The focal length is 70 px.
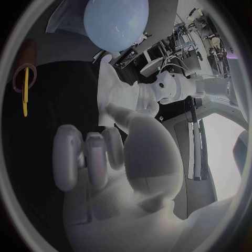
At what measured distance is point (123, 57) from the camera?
0.476 m

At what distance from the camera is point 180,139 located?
4.957 ft

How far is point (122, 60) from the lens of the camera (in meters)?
0.487

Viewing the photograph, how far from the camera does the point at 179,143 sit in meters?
1.456

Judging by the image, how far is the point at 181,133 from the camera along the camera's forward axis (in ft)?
5.333

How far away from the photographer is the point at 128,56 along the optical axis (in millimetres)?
475

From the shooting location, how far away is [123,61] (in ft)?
1.660

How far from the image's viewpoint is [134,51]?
0.453 meters

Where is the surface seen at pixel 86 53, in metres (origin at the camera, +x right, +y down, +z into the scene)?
(-0.194, -0.301, 0.263)

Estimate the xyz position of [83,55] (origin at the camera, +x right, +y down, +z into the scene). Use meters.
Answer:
(-0.208, -0.290, 0.257)

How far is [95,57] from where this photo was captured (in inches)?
12.72
